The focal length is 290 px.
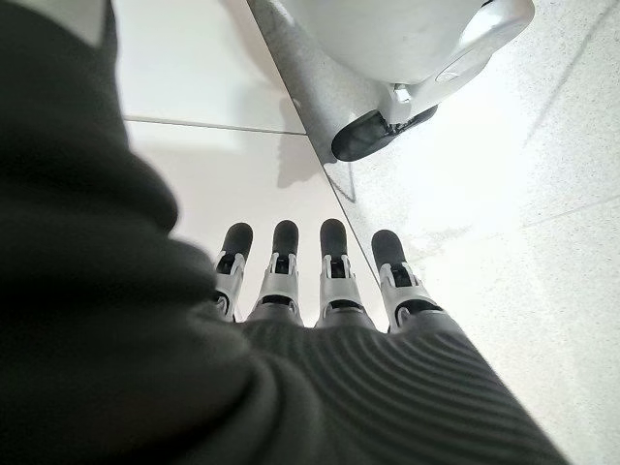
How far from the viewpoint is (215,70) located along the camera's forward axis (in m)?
0.298

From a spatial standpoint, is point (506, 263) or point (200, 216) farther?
point (506, 263)

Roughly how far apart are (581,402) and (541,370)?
89 millimetres

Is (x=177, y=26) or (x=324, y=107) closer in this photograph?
(x=177, y=26)

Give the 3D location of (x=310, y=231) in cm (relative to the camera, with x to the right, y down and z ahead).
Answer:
(3.0, -0.4, 34.5)

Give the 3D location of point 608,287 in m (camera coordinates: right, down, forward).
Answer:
(0.498, 0.082, 0.431)

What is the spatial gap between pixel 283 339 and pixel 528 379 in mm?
662

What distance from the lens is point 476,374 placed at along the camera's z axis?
0.063 metres

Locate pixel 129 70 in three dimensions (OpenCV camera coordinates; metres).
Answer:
(-0.103, -0.109, 0.191)

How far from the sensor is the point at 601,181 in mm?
404

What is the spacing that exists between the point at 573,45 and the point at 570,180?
0.186m

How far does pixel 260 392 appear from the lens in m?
0.054

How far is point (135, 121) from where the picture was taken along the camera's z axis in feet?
0.586

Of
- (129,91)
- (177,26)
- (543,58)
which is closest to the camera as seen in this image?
(129,91)

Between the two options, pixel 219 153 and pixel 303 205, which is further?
pixel 303 205

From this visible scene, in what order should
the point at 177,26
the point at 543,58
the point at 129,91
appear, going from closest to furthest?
the point at 129,91 < the point at 177,26 < the point at 543,58

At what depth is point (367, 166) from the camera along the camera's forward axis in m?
0.522

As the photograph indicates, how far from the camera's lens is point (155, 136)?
0.189 meters

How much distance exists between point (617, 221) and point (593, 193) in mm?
55

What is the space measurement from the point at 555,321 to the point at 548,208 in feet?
0.627

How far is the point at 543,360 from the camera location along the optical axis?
1.616ft

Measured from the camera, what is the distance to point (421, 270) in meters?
0.532

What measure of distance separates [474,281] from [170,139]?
531 mm
